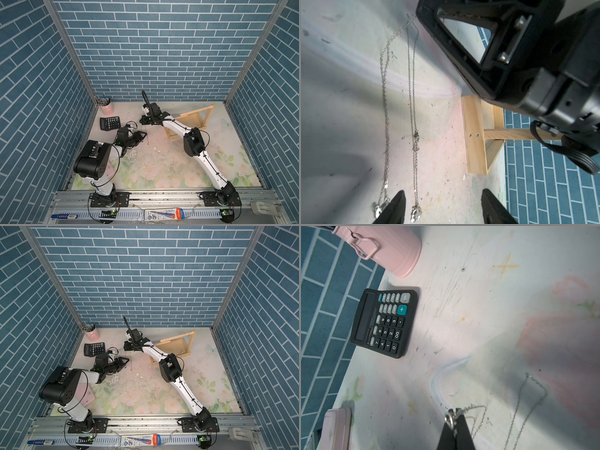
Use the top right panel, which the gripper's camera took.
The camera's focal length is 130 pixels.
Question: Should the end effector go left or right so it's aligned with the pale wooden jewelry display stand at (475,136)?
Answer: From what I can see, right.

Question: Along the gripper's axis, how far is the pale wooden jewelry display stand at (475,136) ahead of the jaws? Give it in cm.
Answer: 14.4 cm more.

